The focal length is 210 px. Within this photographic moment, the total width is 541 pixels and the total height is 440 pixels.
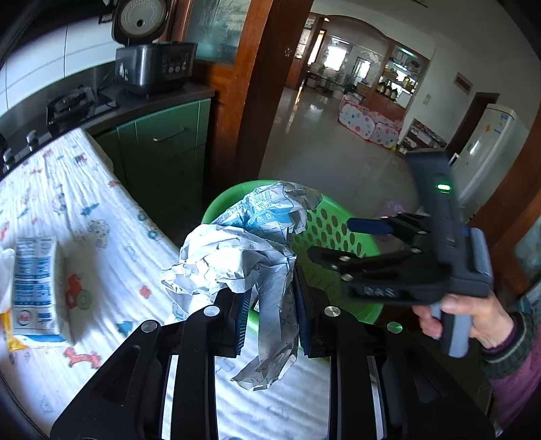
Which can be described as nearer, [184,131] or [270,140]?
[184,131]

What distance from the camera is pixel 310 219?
391 mm

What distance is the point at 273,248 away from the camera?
0.354 ft

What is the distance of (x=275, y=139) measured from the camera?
2.15 meters

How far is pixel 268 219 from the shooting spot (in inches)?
4.60

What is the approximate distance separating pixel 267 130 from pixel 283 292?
3.268 ft

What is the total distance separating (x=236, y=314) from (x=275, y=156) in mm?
1934

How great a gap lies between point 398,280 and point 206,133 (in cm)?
86.0

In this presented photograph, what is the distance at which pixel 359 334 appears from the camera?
0.06 meters

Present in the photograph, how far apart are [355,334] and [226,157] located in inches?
36.14

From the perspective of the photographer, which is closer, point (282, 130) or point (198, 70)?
point (198, 70)

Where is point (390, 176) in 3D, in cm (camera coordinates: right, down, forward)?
(156.3, -56.2, 241.7)

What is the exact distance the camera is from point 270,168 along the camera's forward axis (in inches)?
68.54

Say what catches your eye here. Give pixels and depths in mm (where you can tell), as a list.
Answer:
- stove (67, 105)
- rice cooker (152, 60): 419 mm
- green perforated bin (338, 237): 371 mm

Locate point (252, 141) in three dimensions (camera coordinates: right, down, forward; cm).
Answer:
(-9.1, -35.5, 92.2)

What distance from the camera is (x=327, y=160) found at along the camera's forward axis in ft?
7.01

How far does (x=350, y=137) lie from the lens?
292.8 cm

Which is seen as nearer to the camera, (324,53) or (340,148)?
(340,148)
